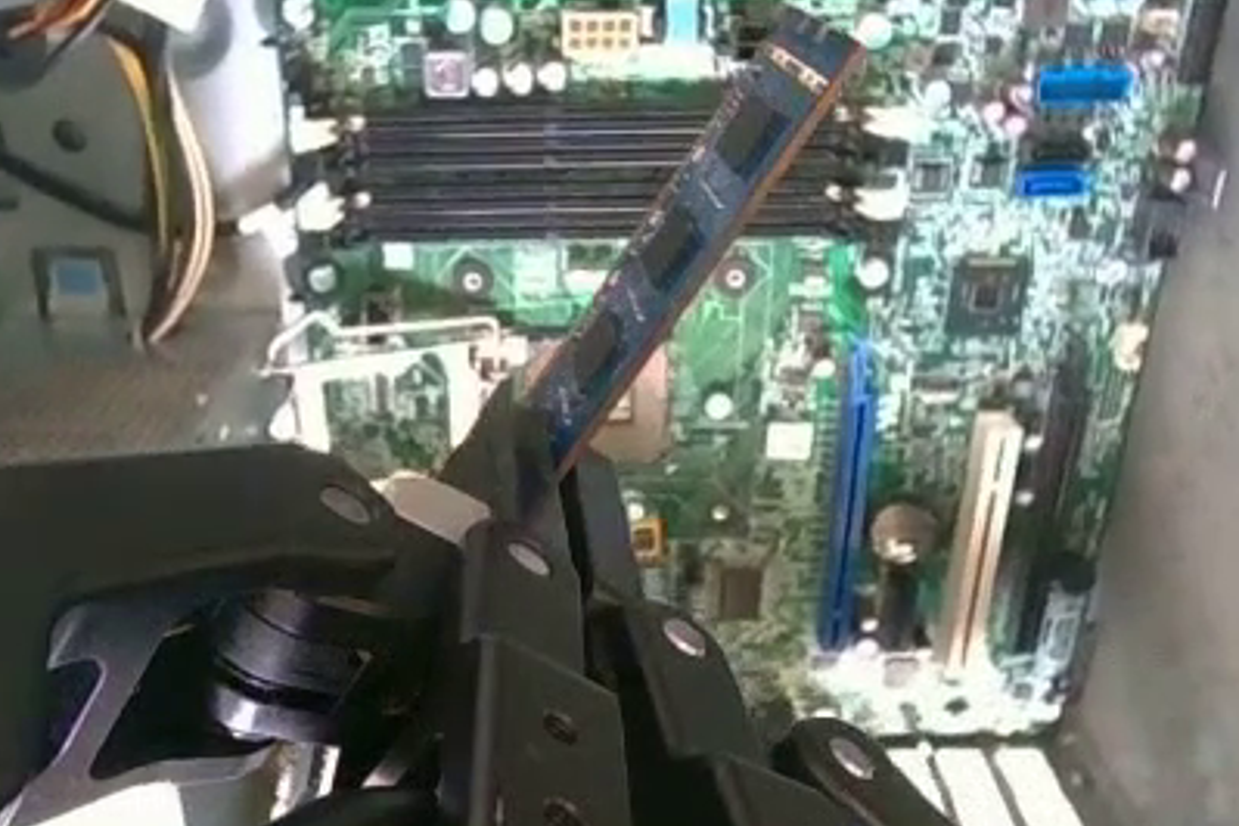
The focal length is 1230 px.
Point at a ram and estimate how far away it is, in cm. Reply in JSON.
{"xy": [697, 237], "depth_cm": 14.3}
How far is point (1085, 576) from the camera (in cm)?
38.3
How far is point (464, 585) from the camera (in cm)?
11.4
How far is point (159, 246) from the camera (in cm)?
34.8
